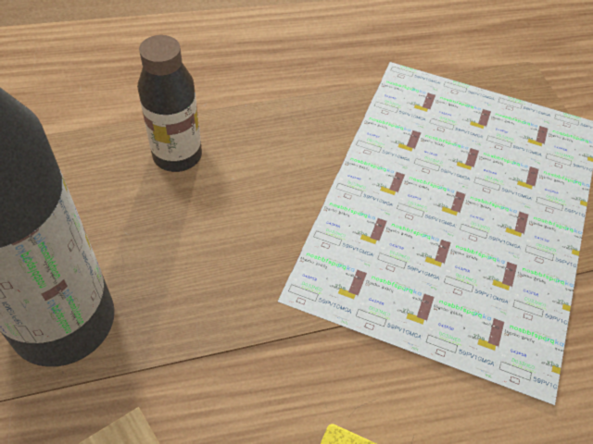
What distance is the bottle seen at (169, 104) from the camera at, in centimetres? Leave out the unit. 48.9
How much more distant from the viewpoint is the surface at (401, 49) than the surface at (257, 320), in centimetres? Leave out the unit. 19.0
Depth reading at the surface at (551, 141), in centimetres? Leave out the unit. 59.3
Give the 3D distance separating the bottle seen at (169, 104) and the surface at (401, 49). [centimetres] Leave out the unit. 28.6
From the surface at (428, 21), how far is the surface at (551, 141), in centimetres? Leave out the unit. 19.8
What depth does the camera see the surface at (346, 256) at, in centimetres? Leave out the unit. 51.0
